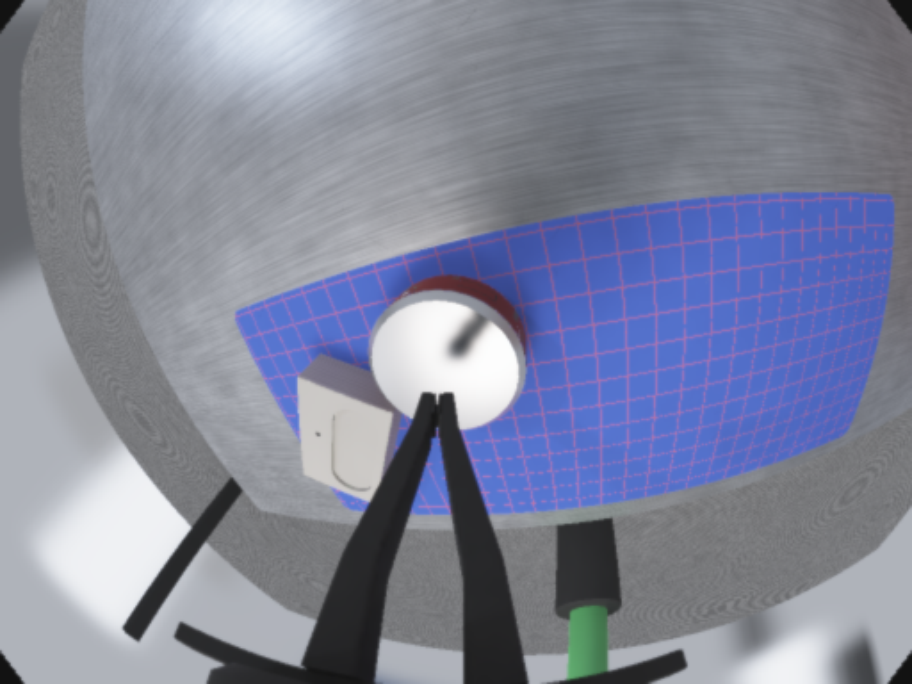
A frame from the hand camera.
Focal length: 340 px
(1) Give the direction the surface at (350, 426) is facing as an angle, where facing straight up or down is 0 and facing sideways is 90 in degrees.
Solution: 0
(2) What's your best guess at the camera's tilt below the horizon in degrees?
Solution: 61
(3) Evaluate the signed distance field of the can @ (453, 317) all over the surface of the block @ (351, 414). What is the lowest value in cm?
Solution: 0.5
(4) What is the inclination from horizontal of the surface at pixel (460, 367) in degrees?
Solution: 0
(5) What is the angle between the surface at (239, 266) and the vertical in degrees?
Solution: 90
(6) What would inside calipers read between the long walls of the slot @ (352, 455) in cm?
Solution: 3.4
